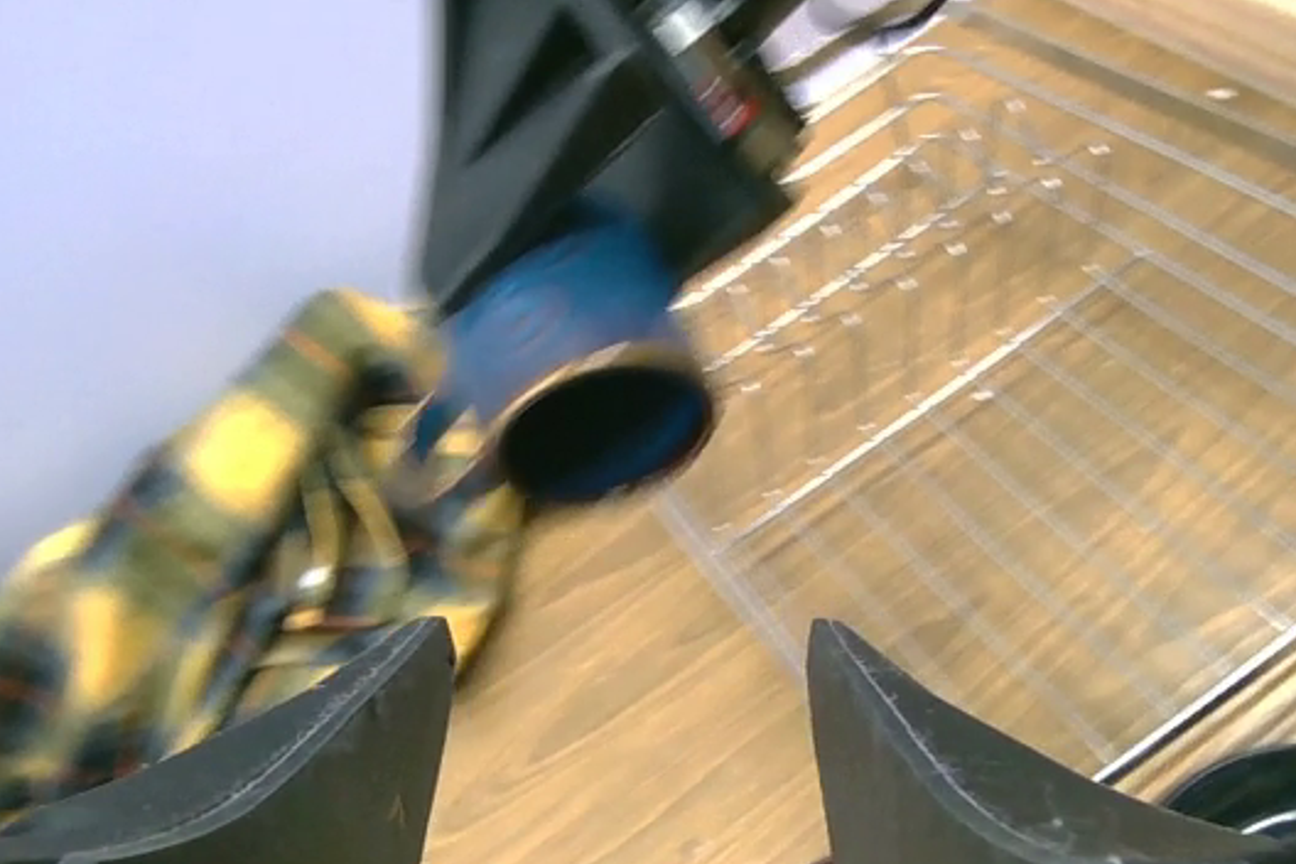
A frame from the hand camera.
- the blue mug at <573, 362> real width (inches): 2.2
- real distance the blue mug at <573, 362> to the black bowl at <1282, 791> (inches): 12.6
